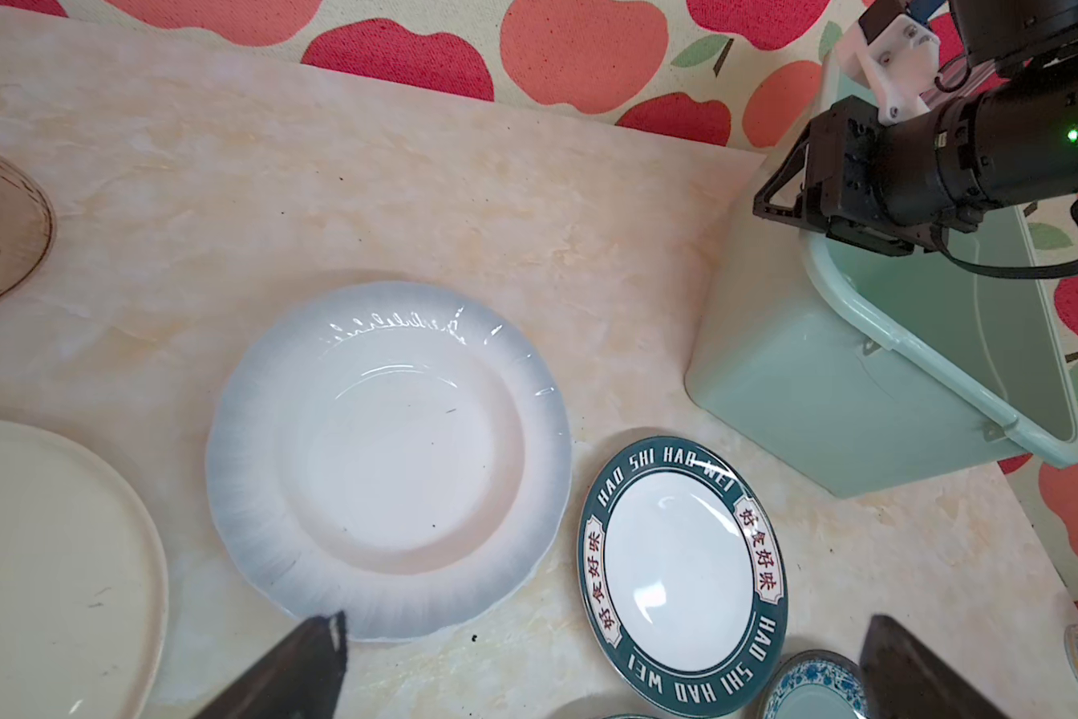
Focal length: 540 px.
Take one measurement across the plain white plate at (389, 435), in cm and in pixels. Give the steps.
True size ~ 20.6 cm
Edges: (224, 392), (556, 528)
Apparent size = sqrt((556 - 224)**2 + (528 - 392)**2) = 359 px
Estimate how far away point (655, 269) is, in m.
0.557
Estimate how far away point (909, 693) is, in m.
0.080
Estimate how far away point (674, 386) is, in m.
0.494
